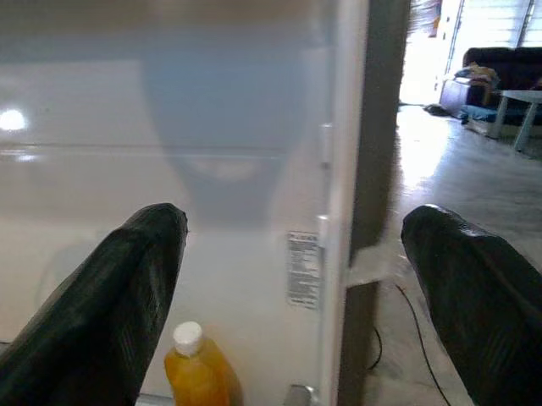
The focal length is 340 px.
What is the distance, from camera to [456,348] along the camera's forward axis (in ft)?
0.251

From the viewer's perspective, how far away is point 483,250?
0.070m

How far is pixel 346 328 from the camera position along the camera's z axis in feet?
1.055

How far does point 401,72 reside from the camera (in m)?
0.220

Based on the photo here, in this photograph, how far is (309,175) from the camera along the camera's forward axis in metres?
0.268

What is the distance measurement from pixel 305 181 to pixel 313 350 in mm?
191

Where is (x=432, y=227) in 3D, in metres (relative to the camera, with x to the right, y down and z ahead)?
(0.042, 0.008, 0.087)

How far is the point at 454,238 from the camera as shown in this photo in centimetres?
7.7

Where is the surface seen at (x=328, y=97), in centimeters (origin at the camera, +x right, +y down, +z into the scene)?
(4.1, -7.1, 23.9)

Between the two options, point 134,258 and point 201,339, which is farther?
point 201,339

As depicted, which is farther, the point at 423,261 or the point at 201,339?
the point at 201,339

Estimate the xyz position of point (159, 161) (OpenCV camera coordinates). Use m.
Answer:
(-0.095, -0.032, 0.292)

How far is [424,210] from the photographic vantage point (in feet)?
0.312

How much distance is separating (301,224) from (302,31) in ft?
0.486

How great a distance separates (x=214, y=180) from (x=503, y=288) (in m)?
0.246

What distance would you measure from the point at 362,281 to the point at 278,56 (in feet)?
0.628

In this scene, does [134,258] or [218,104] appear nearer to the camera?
[134,258]

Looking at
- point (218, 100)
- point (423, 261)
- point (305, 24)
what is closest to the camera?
point (423, 261)

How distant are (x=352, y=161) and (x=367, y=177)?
0.016 m

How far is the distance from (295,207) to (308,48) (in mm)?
122

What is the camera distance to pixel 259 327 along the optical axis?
1.164 feet

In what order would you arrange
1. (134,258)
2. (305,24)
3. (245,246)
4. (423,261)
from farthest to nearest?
1. (245,246)
2. (305,24)
3. (423,261)
4. (134,258)

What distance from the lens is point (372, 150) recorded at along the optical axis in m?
0.244
